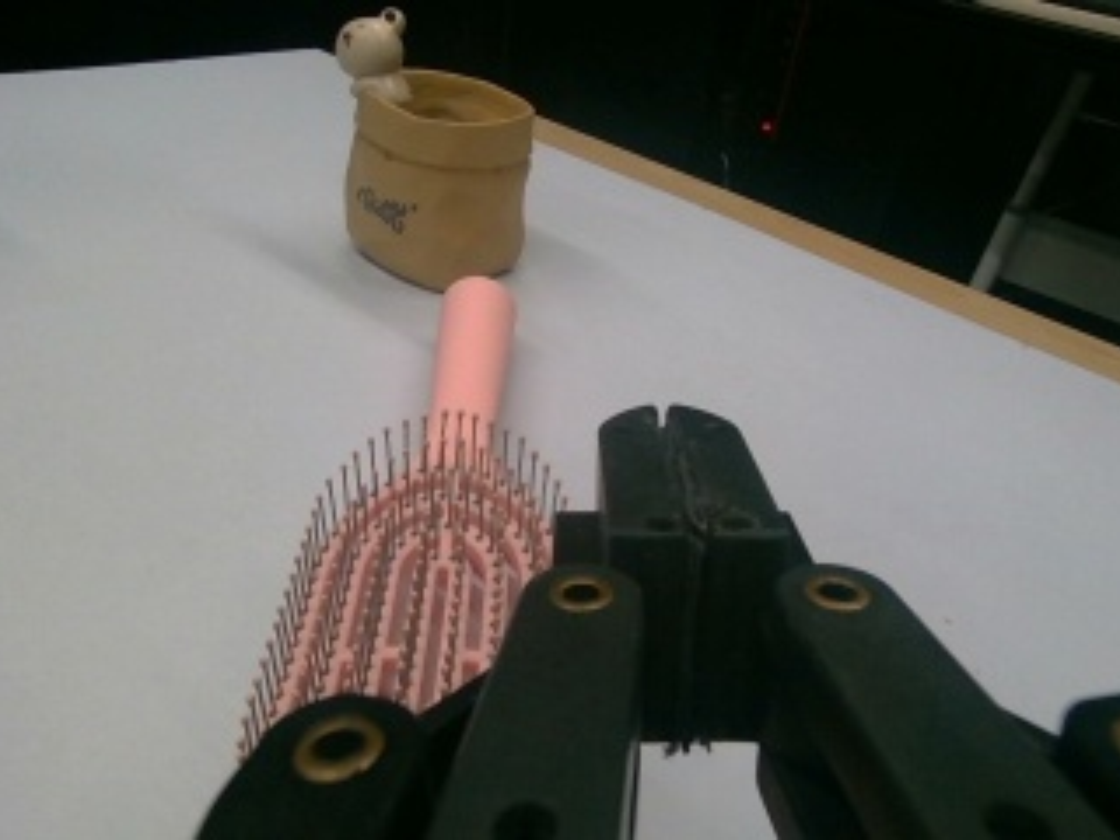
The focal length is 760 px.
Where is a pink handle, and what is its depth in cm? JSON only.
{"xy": [477, 323], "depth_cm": 27.7}
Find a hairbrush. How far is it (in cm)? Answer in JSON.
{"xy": [425, 547], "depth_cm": 20.6}
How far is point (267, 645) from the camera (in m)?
0.19
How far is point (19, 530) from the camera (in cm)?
20.9
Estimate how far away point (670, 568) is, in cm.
7.7
